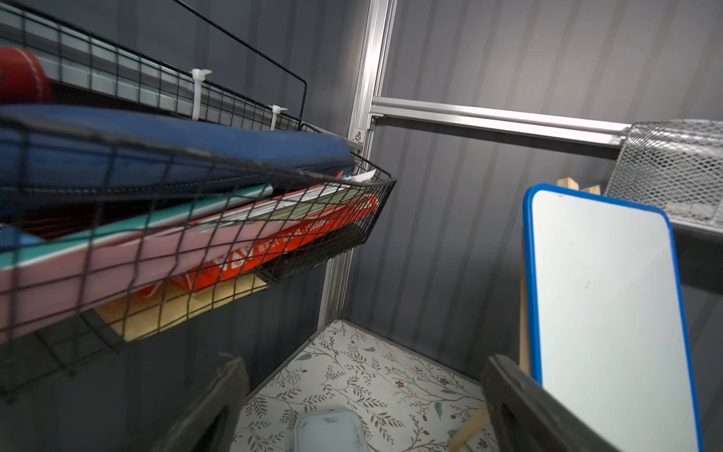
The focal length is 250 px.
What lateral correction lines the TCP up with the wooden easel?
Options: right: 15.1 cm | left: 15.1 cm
right: 15.1 cm
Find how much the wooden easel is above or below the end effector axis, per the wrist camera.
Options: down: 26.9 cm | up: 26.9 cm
down: 26.9 cm
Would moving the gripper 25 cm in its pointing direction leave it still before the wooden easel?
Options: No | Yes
No
